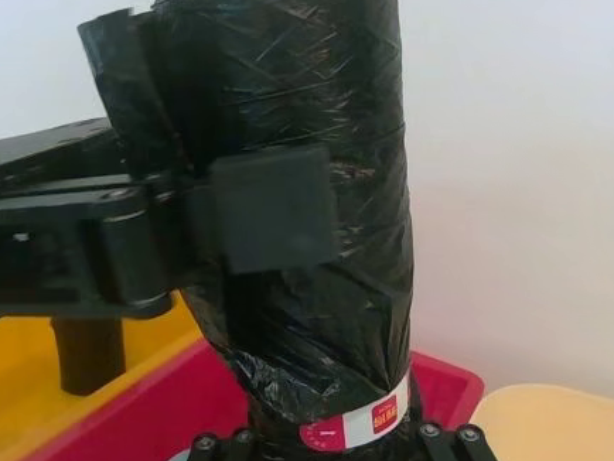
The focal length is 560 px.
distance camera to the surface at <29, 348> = 0.448 m
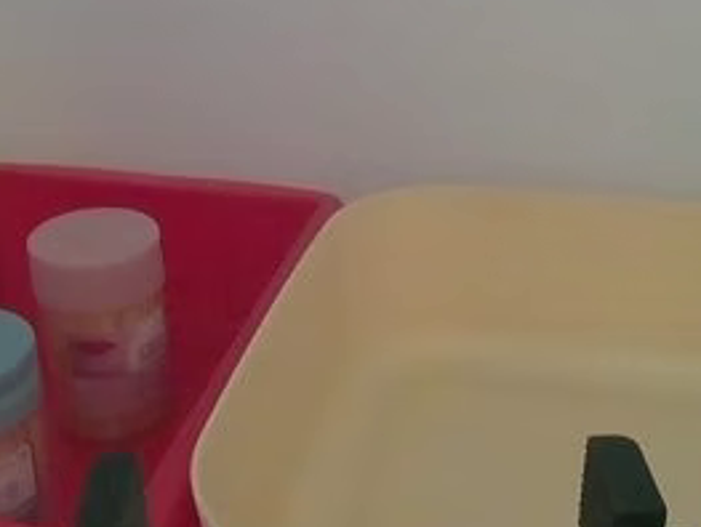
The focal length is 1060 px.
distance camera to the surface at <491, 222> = 0.462 m
